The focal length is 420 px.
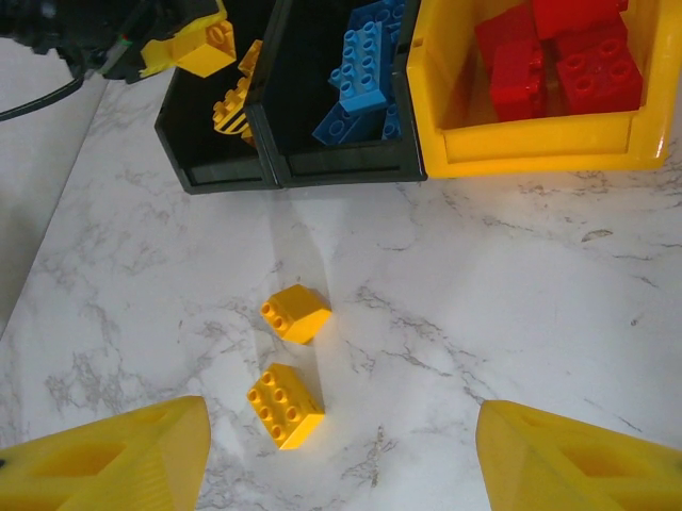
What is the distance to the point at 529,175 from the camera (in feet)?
0.845

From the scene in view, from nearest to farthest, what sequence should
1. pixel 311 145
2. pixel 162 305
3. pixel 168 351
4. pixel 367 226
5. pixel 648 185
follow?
pixel 648 185
pixel 367 226
pixel 311 145
pixel 168 351
pixel 162 305

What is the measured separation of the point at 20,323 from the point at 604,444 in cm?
67.8

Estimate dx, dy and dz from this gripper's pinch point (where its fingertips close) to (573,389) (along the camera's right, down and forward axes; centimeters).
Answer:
(11.7, 3.0, 11.7)

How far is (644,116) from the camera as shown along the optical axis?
0.630 ft

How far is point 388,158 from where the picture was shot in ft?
0.894

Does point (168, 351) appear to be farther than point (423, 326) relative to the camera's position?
Yes

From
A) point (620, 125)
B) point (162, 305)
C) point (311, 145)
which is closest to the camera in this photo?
point (620, 125)

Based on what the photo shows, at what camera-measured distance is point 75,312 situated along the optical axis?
49.0 cm

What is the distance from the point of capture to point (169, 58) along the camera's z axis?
12.52 inches

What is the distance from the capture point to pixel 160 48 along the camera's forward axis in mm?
308

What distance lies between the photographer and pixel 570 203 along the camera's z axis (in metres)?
0.240

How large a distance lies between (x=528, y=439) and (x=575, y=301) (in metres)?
0.179

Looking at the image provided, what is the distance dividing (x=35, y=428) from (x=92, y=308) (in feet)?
0.462

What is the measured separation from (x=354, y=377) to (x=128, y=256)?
0.323 meters

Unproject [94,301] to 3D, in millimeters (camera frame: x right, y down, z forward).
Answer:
(-282, 49, 476)

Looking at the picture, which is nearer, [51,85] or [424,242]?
[424,242]

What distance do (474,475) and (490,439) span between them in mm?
161

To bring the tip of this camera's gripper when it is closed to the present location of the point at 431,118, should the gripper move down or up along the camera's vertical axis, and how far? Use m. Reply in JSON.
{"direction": "up", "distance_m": 0.117}

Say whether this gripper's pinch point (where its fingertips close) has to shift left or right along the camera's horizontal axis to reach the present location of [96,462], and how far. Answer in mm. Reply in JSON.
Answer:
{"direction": "left", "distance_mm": 43}

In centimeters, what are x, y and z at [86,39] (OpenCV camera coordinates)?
(-15.4, -13.3, 25.1)

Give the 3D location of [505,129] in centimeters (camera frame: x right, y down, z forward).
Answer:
(9.0, -7.1, 22.8)

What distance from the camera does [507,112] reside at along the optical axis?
24.0 centimetres

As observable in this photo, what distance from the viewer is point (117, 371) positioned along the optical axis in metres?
0.411

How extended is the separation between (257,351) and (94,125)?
0.525m

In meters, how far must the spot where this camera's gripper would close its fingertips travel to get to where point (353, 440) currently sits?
0.186

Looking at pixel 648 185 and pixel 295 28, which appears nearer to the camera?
pixel 648 185
